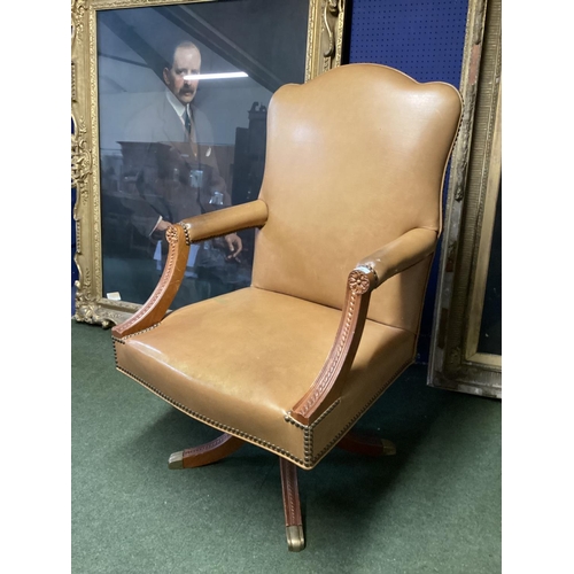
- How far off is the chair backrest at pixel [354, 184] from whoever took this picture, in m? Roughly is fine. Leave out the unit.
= 2.0
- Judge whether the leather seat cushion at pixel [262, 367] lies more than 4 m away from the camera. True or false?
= False
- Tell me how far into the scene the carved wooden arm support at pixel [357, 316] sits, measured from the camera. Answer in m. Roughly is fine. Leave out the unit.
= 1.6
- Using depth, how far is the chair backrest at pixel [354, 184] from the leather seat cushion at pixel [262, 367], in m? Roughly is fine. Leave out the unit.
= 0.6
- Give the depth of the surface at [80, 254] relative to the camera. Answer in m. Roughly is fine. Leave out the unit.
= 3.0
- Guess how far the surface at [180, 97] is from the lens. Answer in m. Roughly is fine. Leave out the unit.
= 2.7
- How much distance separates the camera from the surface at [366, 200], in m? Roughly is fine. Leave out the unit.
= 2.0
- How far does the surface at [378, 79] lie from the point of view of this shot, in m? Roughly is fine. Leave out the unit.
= 2.0
